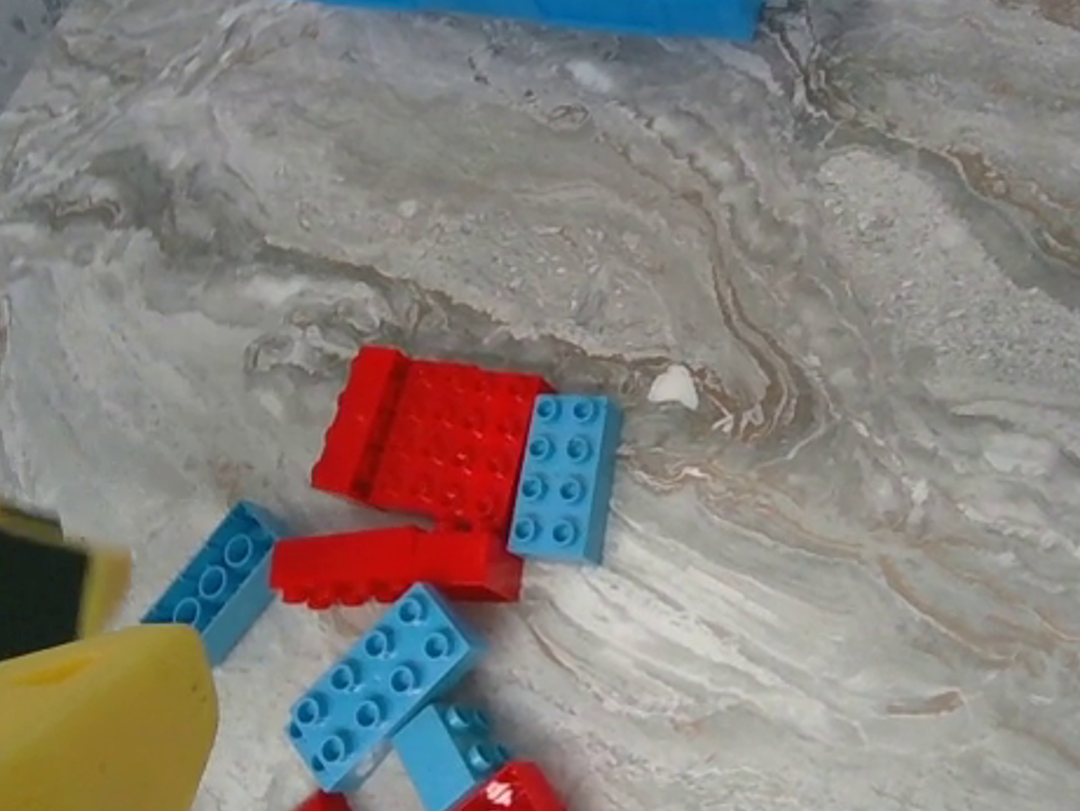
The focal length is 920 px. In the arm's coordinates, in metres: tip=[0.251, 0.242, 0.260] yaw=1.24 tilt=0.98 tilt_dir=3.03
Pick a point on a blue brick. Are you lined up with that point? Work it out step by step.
Blue brick: at (561, 512)
Going straight down, the gripper lands at: (900, 762)
Error right in the picture: about -0.111 m
Error up in the picture: about 0.089 m
Picture right, in the arm's axes = (cos(yaw), sin(yaw)) = (cos(1.24), sin(1.24)) = (0.325, 0.946)
Picture up, in the arm's axes = (-sin(yaw), cos(yaw)) = (-0.946, 0.325)
Move = error right * picture right + error up * picture up = -0.111 * (0.325, 0.946) + 0.089 * (-0.946, 0.325) = (-0.120, -0.076) m
Target = tip + move = (0.251, 0.242) + (-0.120, -0.076) = (0.131, 0.166) m
Length of the move = sqrt((-0.120)^2 + (-0.076)^2) = 0.142 m
Lined up (within 0.02 m)? 0.142 >= 0.02, so no
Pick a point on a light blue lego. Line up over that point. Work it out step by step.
Light blue lego: at (221, 591)
Going straight down, the gripper lands at: (900, 762)
Error right in the picture: about -0.261 m
Error up in the picture: about 0.070 m
Picture right, in the arm's axes = (cos(yaw), sin(yaw)) = (cos(1.24), sin(1.24)) = (0.325, 0.946)
Picture up, in the arm's axes = (-sin(yaw), cos(yaw)) = (-0.946, 0.325)
Move = error right * picture right + error up * picture up = -0.261 * (0.325, 0.946) + 0.070 * (-0.946, 0.325) = (-0.151, -0.224) m
Target = tip + move = (0.251, 0.242) + (-0.151, -0.224) = (0.100, 0.018) m
Length of the move = sqrt((-0.151)^2 + (-0.224)^2) = 0.270 m
Lined up to begin with (within 0.02 m)? 0.270 >= 0.02, so no
